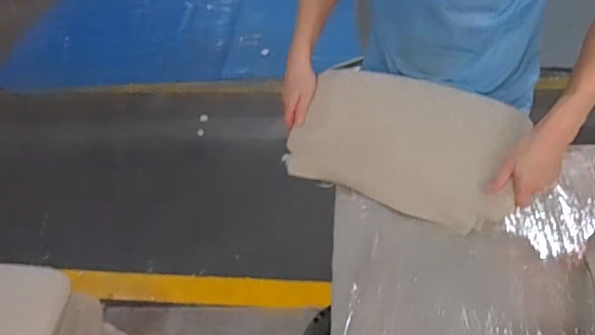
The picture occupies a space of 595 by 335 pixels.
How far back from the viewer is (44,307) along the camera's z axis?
3.752 ft

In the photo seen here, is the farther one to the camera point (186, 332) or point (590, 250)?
point (186, 332)

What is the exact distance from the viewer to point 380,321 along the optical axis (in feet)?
2.655

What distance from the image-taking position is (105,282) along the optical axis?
1.825 m

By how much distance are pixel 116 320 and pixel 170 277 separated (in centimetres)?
22.6

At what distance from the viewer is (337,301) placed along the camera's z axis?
0.854m

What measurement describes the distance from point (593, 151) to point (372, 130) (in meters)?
0.455

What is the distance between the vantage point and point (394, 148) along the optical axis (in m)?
0.996

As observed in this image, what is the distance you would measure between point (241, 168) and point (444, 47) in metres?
1.229

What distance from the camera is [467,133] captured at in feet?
3.051

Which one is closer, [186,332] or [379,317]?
[379,317]

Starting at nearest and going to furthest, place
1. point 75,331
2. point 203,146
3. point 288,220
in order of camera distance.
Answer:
point 75,331 → point 288,220 → point 203,146

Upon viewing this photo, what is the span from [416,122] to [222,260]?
1236 millimetres

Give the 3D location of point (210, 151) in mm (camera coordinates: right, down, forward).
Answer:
(-382, -69, 2264)

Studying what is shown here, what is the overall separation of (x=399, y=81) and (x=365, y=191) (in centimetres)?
22.3

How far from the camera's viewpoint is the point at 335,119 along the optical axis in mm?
1033

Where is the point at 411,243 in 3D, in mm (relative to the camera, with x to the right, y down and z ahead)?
(203, 135, 916)

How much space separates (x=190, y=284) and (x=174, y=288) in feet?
0.189

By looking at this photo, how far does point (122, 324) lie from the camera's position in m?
1.755

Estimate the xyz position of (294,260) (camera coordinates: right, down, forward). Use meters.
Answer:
(-0.012, 0.366, 2.015)

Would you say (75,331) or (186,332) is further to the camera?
(186,332)

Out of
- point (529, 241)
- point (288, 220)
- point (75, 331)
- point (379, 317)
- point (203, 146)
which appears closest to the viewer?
point (379, 317)

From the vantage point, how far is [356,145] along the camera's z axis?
1020 mm
